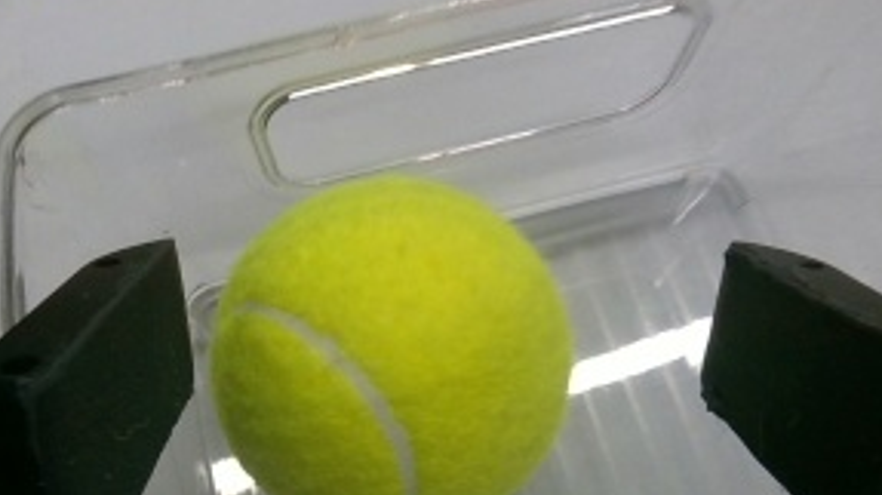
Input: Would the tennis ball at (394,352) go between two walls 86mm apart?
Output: Yes
